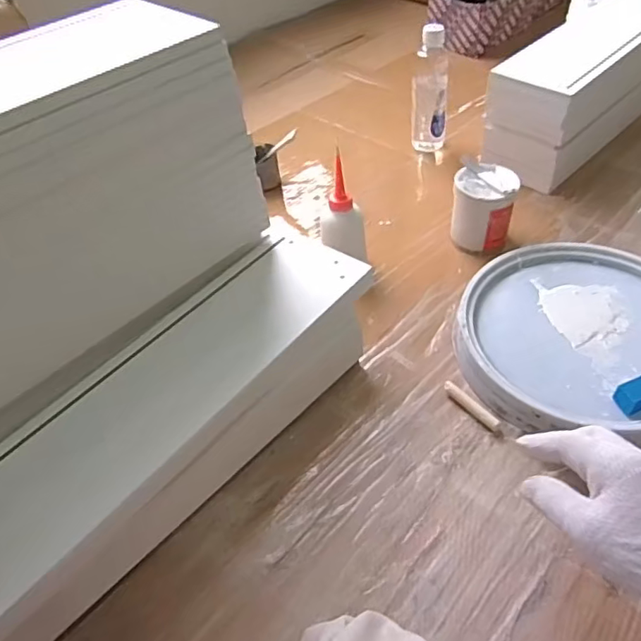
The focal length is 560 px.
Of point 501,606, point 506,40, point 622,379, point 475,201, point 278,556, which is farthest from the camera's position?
point 506,40

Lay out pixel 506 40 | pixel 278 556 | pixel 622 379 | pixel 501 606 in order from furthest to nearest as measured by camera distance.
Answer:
pixel 506 40
pixel 622 379
pixel 278 556
pixel 501 606

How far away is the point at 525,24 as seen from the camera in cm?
139.5

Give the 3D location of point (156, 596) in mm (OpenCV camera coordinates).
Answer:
(-140, 240, 481)

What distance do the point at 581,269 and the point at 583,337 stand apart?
119 millimetres

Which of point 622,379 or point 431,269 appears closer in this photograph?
point 622,379

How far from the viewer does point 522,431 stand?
0.56 metres

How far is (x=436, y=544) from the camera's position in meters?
0.49

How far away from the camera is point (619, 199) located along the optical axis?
2.859 ft

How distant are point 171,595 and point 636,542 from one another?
376 mm

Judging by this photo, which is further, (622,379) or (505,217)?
(505,217)

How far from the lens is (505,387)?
1.876 ft

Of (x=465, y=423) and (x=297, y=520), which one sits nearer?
(x=297, y=520)

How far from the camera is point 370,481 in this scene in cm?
54.4

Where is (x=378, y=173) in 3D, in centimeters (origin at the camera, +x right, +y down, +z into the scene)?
(10.5, -25.1, 99.1)

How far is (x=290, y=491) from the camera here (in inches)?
21.21

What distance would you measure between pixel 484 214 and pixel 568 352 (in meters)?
0.22

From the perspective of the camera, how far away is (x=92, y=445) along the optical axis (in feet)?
1.72

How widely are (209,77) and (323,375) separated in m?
0.30

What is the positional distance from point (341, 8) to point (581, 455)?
1.56m

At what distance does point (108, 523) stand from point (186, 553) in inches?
3.35

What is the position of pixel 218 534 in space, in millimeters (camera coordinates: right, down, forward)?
(-92, 200, 514)

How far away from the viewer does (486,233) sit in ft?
2.46
